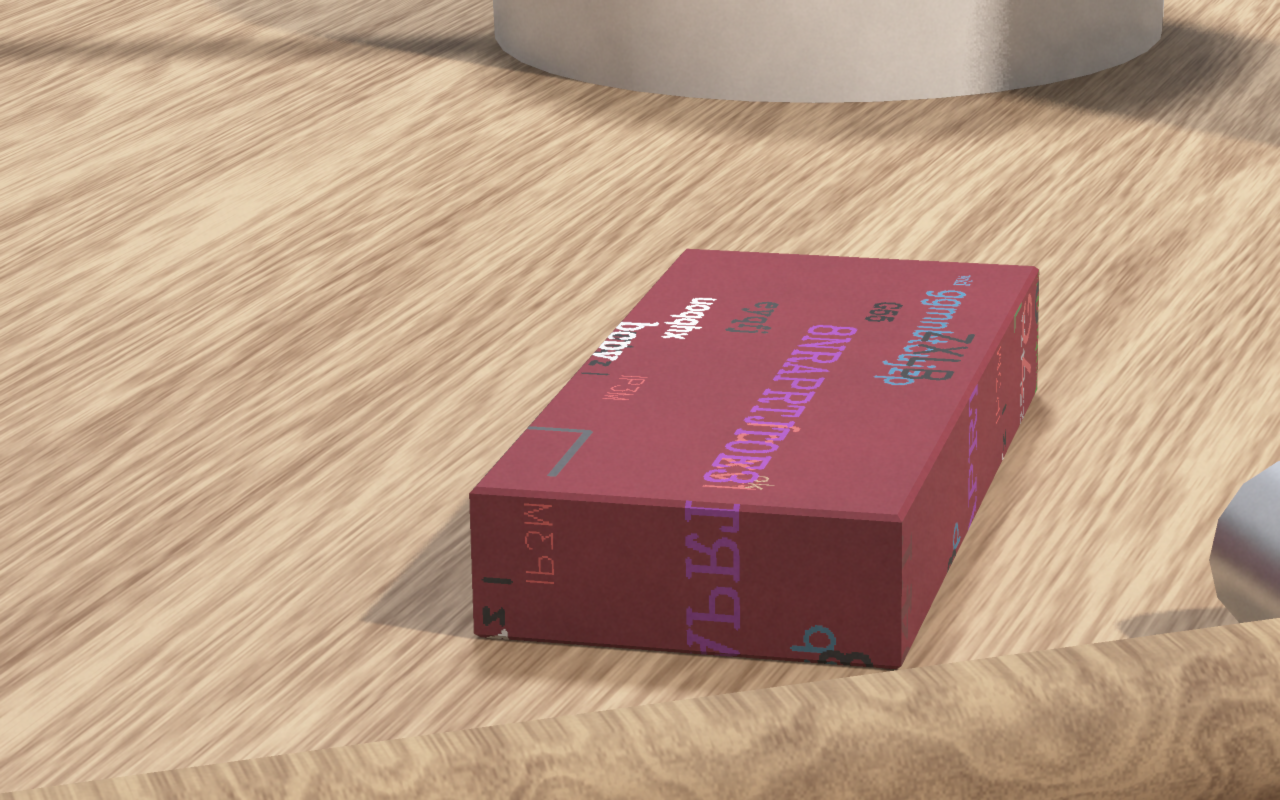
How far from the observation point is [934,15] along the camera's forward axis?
840 millimetres

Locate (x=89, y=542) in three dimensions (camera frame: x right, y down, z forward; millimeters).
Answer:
(-85, 22, 573)

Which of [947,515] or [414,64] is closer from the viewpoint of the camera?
[947,515]

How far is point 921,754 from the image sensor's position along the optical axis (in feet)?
1.441

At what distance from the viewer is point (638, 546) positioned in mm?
521

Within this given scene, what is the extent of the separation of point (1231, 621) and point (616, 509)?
90 millimetres

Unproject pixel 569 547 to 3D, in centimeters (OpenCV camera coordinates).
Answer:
(-1.0, 2.1, 52.4)

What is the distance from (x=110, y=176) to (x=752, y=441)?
28.6cm

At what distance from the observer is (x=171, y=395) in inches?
25.36

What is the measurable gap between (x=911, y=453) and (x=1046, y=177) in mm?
251

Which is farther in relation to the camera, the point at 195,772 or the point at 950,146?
the point at 950,146

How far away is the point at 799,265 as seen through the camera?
63.2 centimetres

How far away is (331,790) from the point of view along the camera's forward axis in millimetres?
422

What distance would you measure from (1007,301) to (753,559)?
109 mm

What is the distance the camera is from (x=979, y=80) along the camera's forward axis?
84.9 cm

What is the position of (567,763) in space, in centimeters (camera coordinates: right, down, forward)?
(-0.8, 4.2, 43.0)

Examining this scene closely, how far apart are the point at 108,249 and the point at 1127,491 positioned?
239 mm

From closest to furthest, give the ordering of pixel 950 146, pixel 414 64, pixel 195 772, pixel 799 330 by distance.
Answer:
1. pixel 195 772
2. pixel 799 330
3. pixel 950 146
4. pixel 414 64

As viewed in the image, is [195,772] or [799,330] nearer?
[195,772]

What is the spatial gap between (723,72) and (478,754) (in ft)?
1.429

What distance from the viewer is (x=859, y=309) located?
0.606 metres

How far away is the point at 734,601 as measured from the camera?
0.520 meters

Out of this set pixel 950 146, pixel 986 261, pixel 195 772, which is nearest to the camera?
pixel 195 772
